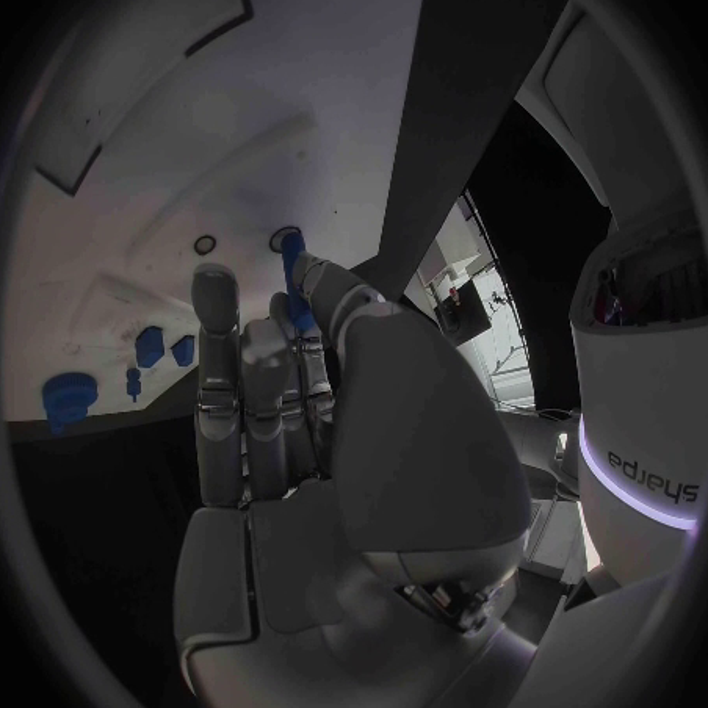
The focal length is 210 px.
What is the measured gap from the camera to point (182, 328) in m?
0.137

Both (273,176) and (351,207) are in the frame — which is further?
(351,207)

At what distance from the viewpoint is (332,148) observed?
0.087 m

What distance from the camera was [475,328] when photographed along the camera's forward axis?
5.049 ft

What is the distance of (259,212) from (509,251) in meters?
1.334

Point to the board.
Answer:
(127,210)

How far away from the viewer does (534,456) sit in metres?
0.336

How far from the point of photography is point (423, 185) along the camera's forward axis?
156 mm

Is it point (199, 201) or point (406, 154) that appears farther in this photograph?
point (406, 154)

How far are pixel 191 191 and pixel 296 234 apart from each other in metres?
0.069

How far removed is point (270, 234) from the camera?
116 mm

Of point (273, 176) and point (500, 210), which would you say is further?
point (500, 210)

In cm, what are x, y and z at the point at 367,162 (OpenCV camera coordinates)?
(0.8, -9.1, 10.6)

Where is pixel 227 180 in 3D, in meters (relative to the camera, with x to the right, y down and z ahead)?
(-0.055, -0.060, 0.071)

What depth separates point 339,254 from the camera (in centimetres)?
18.9

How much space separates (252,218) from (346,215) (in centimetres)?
7.2

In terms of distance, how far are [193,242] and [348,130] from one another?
90 mm

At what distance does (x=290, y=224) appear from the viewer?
120 mm

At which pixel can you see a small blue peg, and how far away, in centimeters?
(290, 257), 11.7 centimeters
